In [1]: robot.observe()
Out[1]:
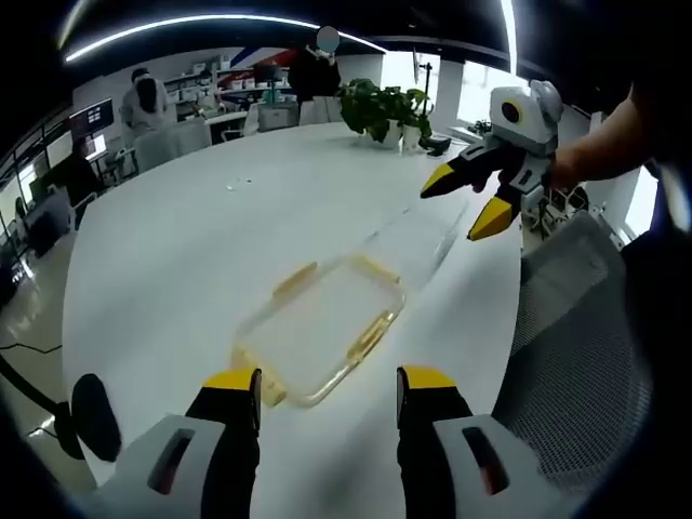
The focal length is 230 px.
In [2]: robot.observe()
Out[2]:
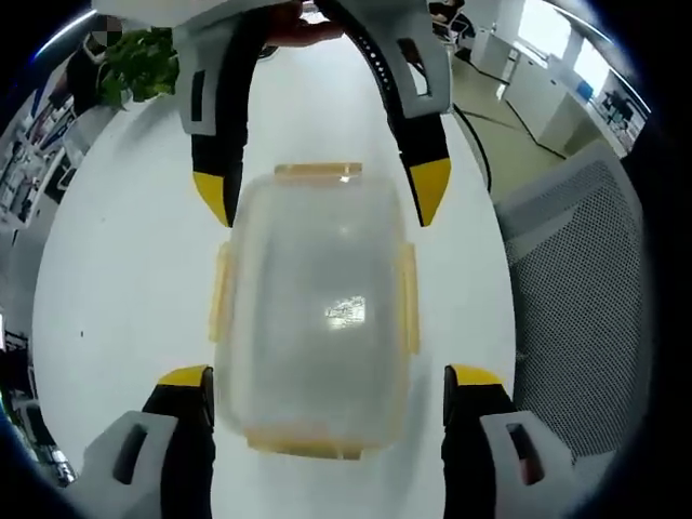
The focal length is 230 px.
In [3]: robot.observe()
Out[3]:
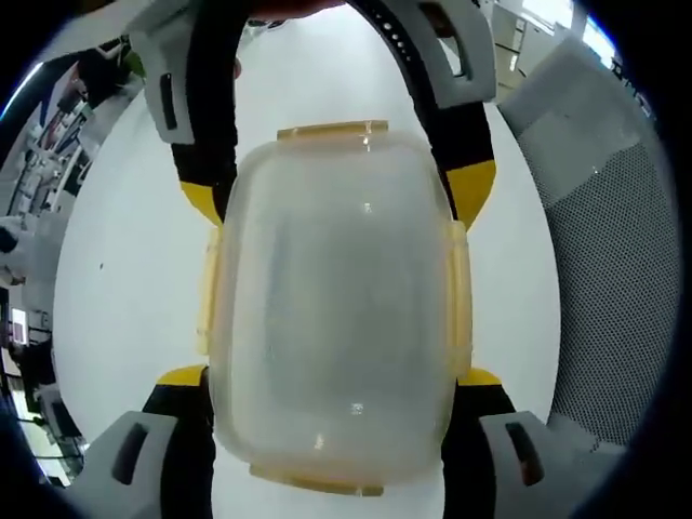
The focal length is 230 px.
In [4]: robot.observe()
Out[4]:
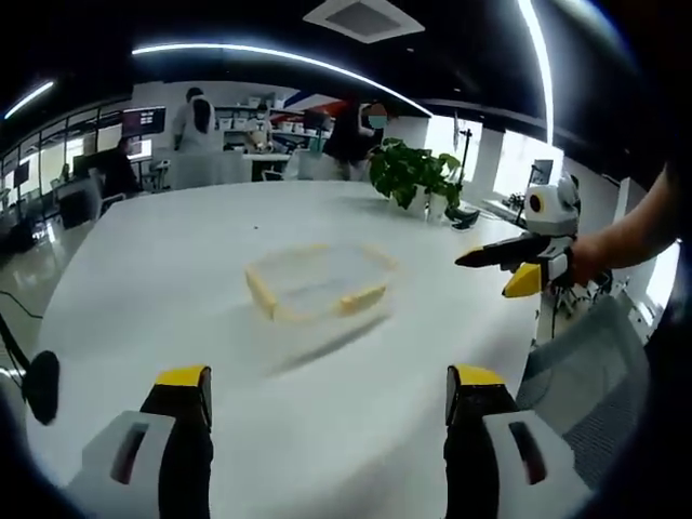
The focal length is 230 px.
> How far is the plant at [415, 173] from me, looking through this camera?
Close to 72.1 cm.
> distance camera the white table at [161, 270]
Maybe 31.2 cm.
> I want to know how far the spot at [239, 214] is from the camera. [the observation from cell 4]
The camera is 60.4 cm from the spot at [239, 214].
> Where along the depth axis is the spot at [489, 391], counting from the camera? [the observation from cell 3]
Its depth is about 6.7 cm.
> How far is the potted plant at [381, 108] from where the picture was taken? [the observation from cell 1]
The potted plant at [381, 108] sits about 66.2 cm away.
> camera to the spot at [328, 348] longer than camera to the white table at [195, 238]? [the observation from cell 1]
no
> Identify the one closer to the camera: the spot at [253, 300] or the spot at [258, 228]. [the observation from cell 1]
It looks like the spot at [253, 300] is nearer.
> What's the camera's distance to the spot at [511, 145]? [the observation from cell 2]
The spot at [511, 145] sits about 133.1 cm away.
